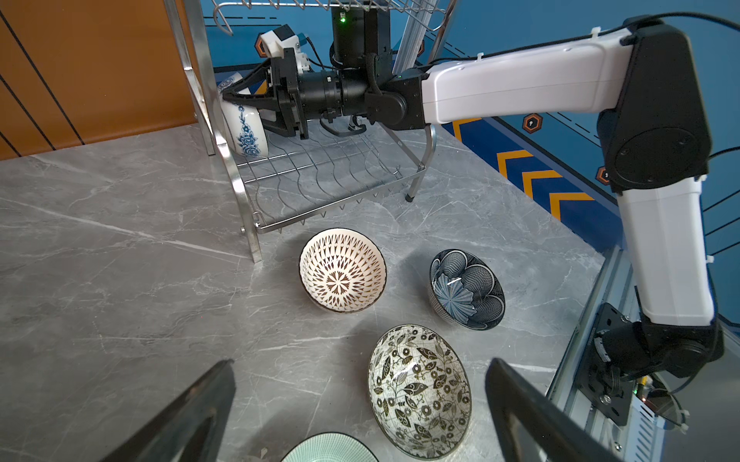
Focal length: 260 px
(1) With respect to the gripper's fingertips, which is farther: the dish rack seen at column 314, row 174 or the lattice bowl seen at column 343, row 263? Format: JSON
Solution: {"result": "dish rack"}
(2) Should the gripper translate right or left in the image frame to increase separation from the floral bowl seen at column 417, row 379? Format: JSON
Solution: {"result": "left"}
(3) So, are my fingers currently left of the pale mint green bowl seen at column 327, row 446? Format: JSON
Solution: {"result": false}
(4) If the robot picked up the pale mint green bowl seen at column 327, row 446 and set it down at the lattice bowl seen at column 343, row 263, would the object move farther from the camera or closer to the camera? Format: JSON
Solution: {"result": "farther"}
